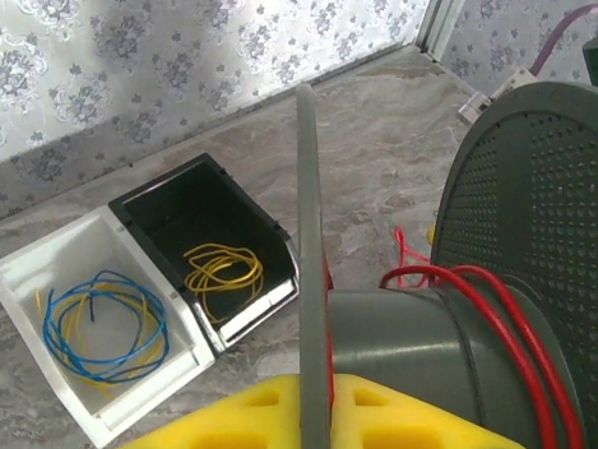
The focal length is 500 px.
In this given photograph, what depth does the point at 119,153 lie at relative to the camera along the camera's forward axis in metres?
0.627

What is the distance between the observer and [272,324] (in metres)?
0.531

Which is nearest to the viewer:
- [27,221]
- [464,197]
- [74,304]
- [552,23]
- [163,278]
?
[464,197]

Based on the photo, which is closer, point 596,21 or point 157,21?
point 157,21

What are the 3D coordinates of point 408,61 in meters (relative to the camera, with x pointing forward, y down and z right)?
(0.825, -0.271, 0.183)

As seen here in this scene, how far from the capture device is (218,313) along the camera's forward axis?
52.1cm

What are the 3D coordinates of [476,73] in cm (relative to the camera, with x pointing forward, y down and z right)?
(86.4, -26.4, 31.0)

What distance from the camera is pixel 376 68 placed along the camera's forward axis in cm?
80.5

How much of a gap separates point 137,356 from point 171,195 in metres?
0.170

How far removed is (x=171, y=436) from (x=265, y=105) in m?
0.696

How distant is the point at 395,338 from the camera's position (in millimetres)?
132

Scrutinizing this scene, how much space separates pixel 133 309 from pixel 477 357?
441 millimetres

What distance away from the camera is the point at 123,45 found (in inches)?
20.47

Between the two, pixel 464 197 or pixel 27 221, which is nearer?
pixel 464 197

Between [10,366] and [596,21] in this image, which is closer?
[10,366]

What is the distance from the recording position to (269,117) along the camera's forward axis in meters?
0.707

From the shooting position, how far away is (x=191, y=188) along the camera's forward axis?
558 millimetres

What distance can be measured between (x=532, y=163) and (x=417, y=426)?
9.8 cm

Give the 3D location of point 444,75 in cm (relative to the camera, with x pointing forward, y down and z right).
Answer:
(81.6, -24.5, 24.0)

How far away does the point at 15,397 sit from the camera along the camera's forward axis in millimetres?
459

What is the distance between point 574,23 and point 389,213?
394 millimetres

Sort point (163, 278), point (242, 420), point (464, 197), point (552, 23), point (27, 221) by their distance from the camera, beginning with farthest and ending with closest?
point (552, 23)
point (27, 221)
point (163, 278)
point (464, 197)
point (242, 420)

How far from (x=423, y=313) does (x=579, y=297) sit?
3.9 centimetres
